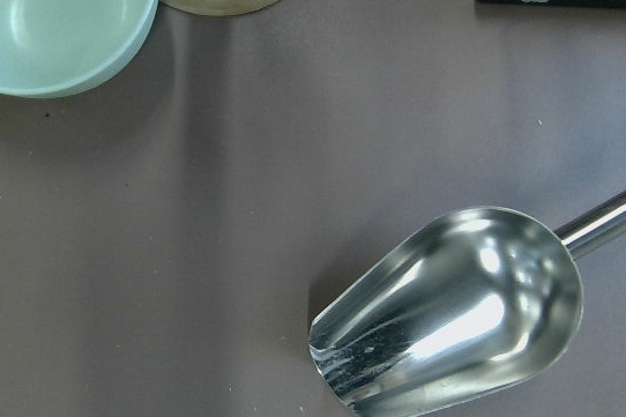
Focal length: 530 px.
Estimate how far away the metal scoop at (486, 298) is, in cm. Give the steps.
Physical size: about 9.8 cm
Edges: (458, 212), (515, 383)
Size in pixels = sqrt((515 - 458)^2 + (383 - 212)^2) = 180 px
Distance = focal length * physical size / size in pixels = 530 * 9.8 / 180 = 28.9 cm
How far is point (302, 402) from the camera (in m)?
0.320
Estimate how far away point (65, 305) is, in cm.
32.4
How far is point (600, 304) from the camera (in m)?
0.321
